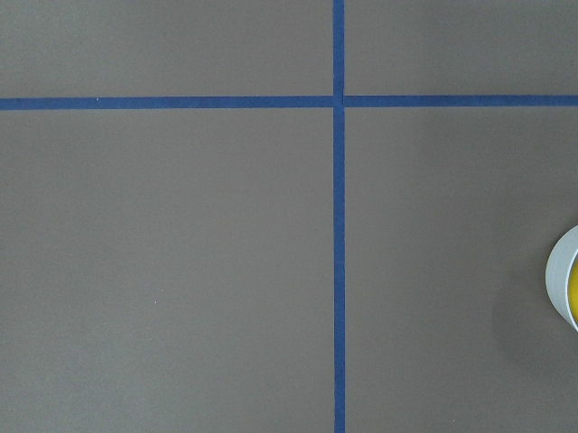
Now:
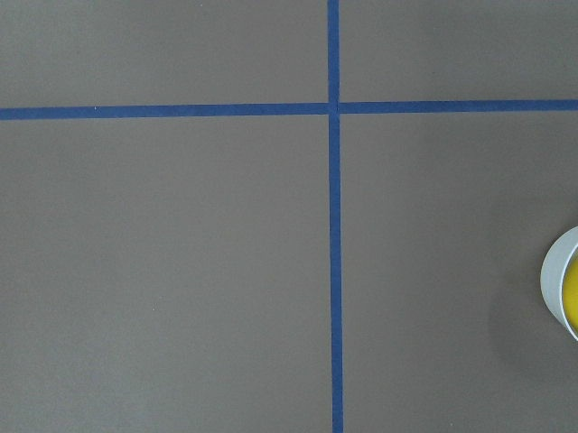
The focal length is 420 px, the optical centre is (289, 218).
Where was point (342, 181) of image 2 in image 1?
[346, 175]
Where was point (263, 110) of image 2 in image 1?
[267, 102]
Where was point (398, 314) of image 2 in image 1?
[401, 310]
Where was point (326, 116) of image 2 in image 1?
[331, 109]
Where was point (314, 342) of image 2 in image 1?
[316, 337]
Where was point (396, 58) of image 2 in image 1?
[402, 51]
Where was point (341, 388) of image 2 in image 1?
[343, 383]
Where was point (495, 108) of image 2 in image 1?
[501, 103]
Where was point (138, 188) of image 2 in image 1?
[140, 180]
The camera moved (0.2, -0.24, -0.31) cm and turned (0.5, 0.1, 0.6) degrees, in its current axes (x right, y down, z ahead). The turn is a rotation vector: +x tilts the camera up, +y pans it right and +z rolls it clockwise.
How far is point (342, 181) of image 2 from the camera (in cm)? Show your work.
In image 1: (346, 175)
Lens distortion: small
Corrected for the turn = (346, 175) rotated by (-0.5, -0.1, -0.6) degrees = (345, 178)
Disparity in x = 345 − 342 = 3 px, too small to triangulate
Estimated depth ≈ 36.7 cm
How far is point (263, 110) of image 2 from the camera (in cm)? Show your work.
In image 1: (267, 102)
Lens distortion: small
Corrected for the turn = (267, 102) rotated by (-0.5, -0.1, -0.6) degrees = (265, 106)
Disparity in y = 106 − 110 = -4 px, too small to triangulate
Estimated depth ≈ 36.1 cm
